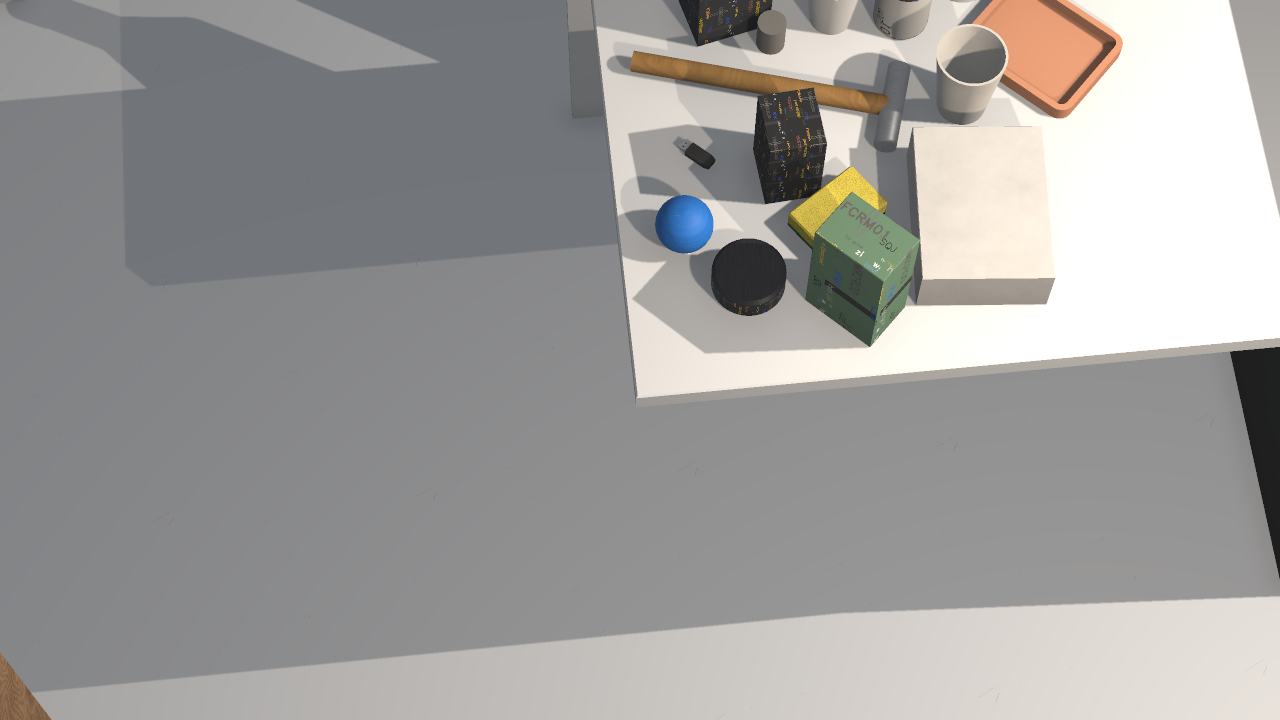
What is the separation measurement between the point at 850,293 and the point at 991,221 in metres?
0.19

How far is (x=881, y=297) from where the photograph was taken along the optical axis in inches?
107.13

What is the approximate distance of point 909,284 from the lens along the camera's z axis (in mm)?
2799

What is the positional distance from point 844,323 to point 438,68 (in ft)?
4.68

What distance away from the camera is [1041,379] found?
151.60 inches

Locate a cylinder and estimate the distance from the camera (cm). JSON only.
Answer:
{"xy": [771, 32], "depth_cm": 295.3}

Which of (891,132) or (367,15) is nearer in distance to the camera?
(891,132)

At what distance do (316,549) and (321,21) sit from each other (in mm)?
917

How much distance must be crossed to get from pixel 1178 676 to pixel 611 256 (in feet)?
3.52

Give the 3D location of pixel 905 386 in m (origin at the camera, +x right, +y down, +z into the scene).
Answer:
(0.406, 0.041, 3.845)

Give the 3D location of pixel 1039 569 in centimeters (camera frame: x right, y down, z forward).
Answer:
(59.2, 31.0, 372.5)

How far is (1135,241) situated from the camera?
9.485ft

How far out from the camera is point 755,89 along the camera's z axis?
116.25 inches

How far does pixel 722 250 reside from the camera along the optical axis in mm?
2847

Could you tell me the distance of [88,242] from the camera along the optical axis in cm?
394.4

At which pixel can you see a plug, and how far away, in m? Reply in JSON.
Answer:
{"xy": [697, 154], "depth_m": 2.925}

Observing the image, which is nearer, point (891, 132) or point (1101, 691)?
point (891, 132)

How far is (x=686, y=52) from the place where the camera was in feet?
9.82

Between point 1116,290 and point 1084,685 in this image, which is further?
point 1084,685
